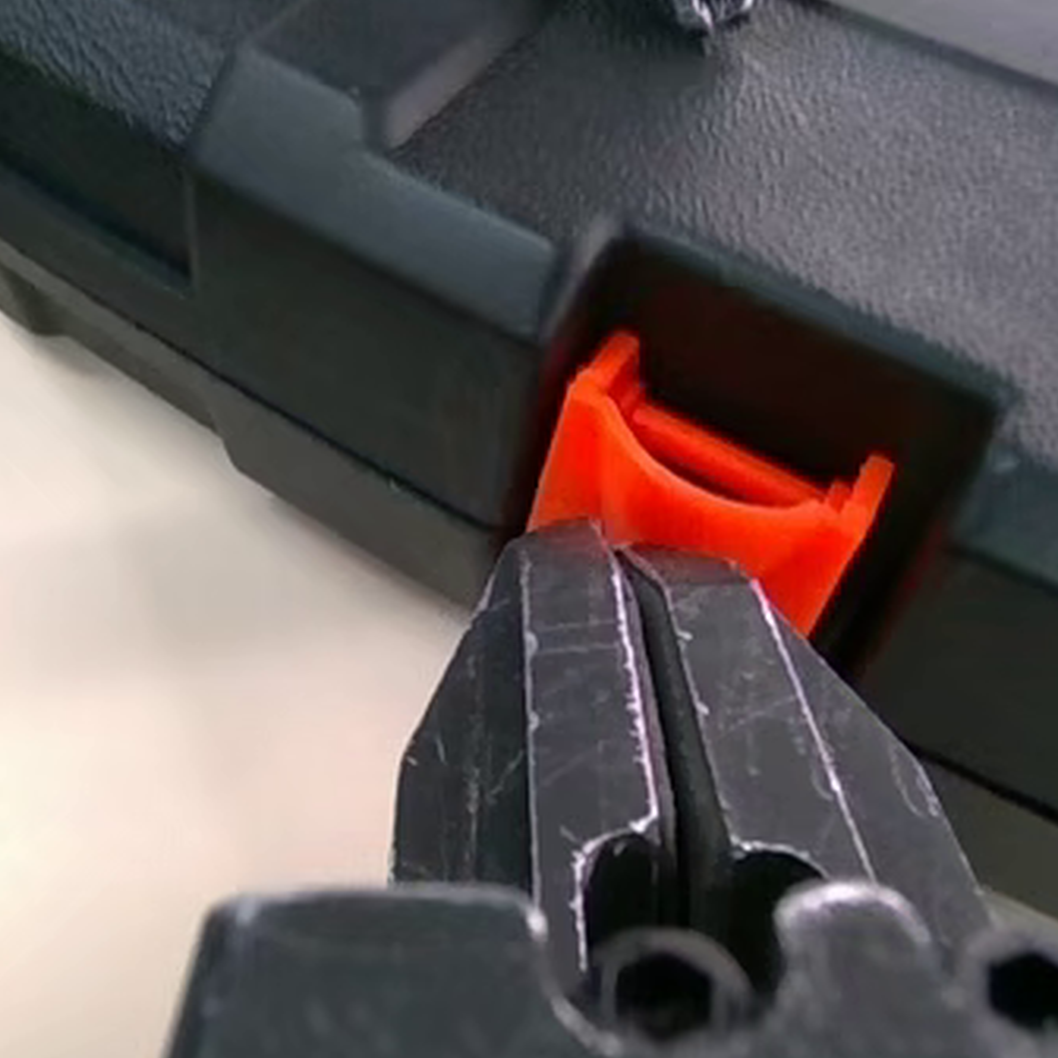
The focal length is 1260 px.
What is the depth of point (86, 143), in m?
0.127
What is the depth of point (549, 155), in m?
0.113
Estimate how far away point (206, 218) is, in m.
0.120
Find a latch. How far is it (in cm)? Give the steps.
Position in the image: (700, 502)
Opposite edges: (555, 421), (863, 541)
Size in the image = sqrt((863 - 555)^2 + (541 - 421)^2) = 331 px
Real size ≈ 2.8 cm
Distance from the camera = focal length * real size / size in the image = 1260 * 2.8 / 331 = 10.7 cm
